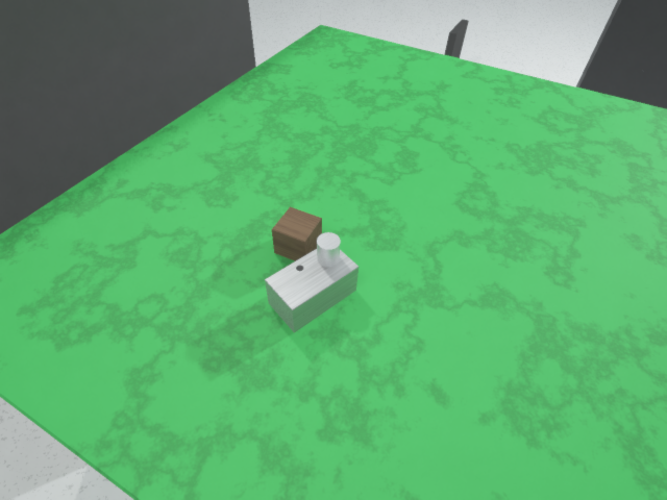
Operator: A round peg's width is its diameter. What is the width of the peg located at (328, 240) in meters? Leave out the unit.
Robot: 0.02
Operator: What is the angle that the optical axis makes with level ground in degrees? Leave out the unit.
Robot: 49
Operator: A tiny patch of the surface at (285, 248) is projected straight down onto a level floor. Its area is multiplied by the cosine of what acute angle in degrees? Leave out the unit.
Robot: 90
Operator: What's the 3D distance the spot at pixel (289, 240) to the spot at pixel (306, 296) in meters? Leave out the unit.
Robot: 0.07
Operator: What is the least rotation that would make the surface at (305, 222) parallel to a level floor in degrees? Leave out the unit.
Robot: 0
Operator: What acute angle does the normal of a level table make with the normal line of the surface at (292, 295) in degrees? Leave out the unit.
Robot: 0
